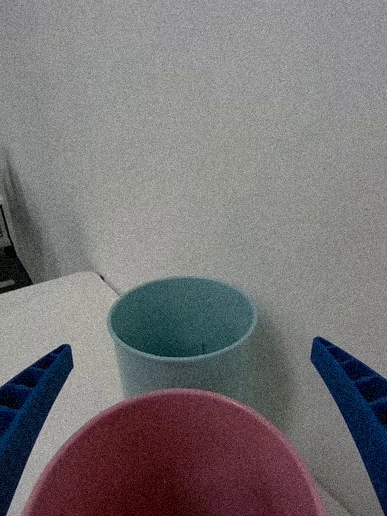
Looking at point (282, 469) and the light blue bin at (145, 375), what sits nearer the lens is point (282, 469).
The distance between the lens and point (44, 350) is 24.8 inches.
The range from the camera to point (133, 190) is 23.5 inches.
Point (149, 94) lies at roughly 18.4 inches from the camera.
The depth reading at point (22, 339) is 26.2 inches.
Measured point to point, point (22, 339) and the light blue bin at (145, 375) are 18.9 inches apart.
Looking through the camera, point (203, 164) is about 16.2 inches away.
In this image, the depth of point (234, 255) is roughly 16.2 inches.
